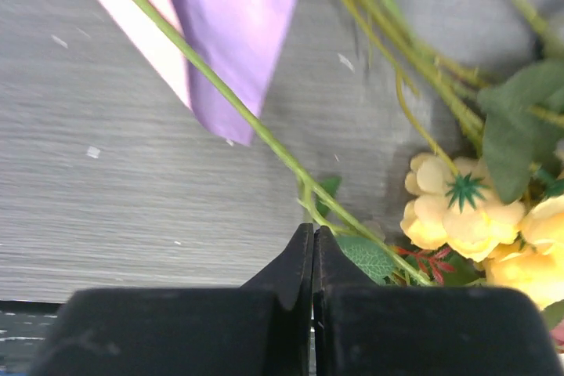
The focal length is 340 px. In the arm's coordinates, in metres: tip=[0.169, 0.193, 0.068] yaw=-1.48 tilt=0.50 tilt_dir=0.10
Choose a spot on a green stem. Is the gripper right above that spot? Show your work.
Green stem: at (200, 62)
Where the gripper would land: (314, 194)
Error right in the image ~ -0.056 m
Error up in the image ~ 0.070 m
Image right, in the arm's axes = (cos(yaw), sin(yaw)) = (cos(-1.48), sin(-1.48)) = (0.091, -0.996)
Image up, in the arm's axes = (-sin(yaw), cos(yaw)) = (0.996, 0.091)
Move = error right * image right + error up * image up = -0.056 * (0.091, -0.996) + 0.070 * (0.996, 0.091) = (0.065, 0.062) m
Target = tip + move = (0.169, 0.193) + (0.065, 0.062) = (0.234, 0.255) m
Length of the move = sqrt(0.065**2 + 0.062**2) = 0.090 m
Lined up (within 0.02 m)? 0.090 >= 0.02, so no
